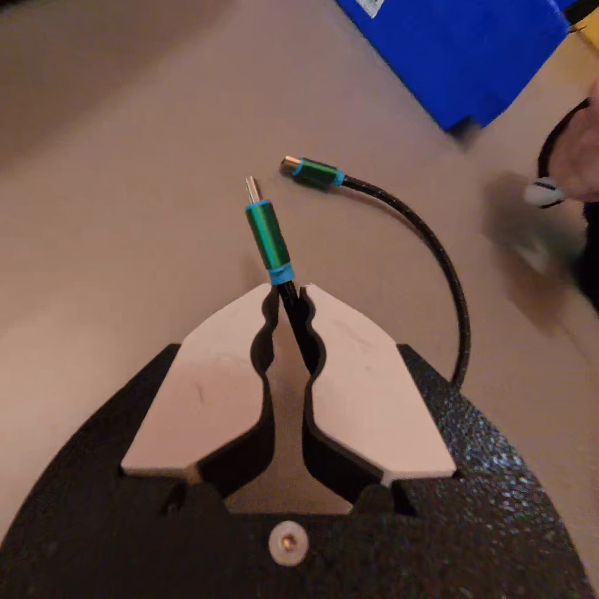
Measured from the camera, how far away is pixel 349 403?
76 mm

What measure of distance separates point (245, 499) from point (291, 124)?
0.789ft

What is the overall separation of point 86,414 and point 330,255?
0.164m

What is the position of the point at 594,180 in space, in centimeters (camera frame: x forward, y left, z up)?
(24.2, -20.5, 8.2)

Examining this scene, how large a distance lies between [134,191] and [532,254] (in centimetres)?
35.0

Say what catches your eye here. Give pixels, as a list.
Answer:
- black HDMI cable (298, 332)

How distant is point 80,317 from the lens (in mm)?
152

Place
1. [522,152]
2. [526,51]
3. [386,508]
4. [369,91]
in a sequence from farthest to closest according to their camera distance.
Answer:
1. [522,152]
2. [369,91]
3. [526,51]
4. [386,508]

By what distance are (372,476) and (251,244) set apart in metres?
0.161

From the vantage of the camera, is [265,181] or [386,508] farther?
[265,181]

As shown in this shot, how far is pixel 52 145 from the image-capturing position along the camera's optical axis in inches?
6.63

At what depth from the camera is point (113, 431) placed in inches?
2.64

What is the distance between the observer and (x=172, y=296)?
17.3 cm

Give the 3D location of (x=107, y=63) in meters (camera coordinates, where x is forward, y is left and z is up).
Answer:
(0.194, 0.111, 0.135)

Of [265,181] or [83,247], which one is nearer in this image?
[83,247]

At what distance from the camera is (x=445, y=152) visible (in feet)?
1.037

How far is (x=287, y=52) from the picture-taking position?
26.1 cm

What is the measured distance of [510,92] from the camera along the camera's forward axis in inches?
10.60
